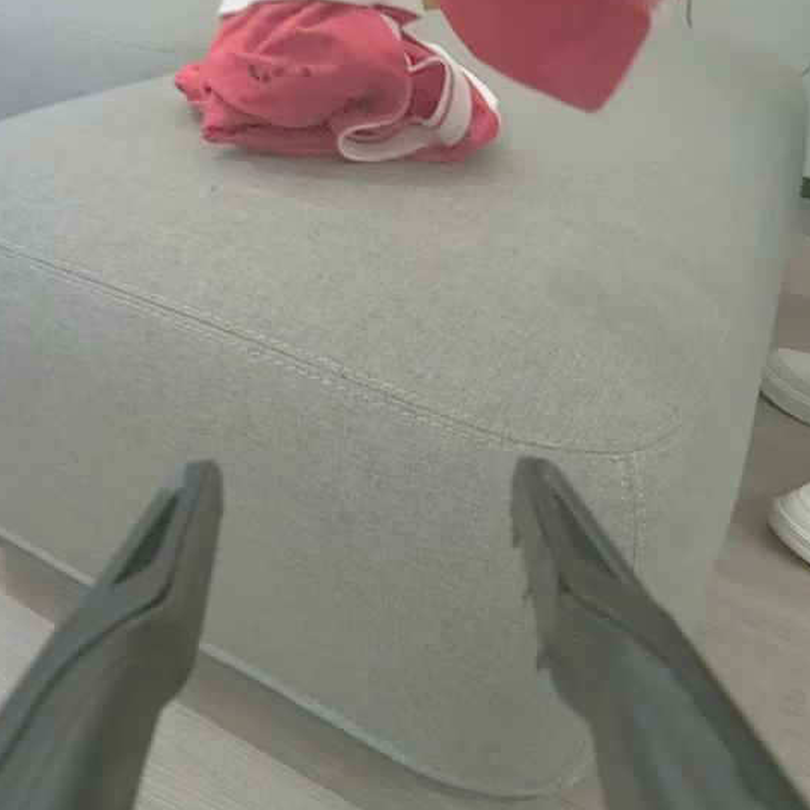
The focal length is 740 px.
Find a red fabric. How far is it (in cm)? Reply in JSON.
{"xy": [302, 77], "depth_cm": 39.0}
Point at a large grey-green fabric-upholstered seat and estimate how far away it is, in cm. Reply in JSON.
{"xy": [154, 299], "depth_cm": 36.7}
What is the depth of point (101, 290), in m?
0.378
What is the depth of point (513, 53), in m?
0.297
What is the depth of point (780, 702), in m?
0.604
